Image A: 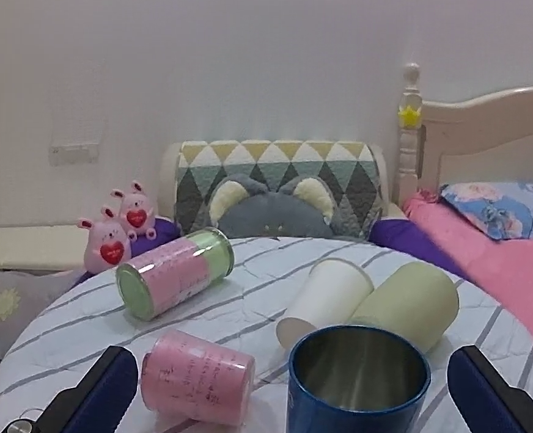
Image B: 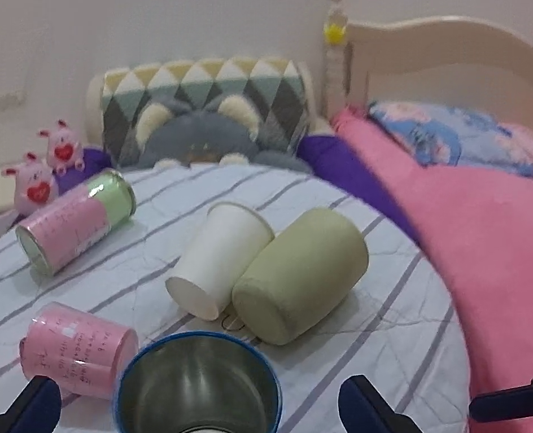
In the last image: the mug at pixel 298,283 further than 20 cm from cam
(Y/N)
Y
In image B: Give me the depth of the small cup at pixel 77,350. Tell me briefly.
Maybe 19 cm.
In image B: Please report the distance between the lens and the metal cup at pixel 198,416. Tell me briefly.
15 cm or so.
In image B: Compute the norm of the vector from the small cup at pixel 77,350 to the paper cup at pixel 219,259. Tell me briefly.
I get 13 cm.
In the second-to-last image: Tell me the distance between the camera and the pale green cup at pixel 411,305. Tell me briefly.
Estimated at 29 cm.
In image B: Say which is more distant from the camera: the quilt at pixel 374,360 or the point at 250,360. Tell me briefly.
The quilt at pixel 374,360 is further.
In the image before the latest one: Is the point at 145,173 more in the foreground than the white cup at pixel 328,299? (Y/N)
N
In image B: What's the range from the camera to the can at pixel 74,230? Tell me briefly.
About 32 cm.
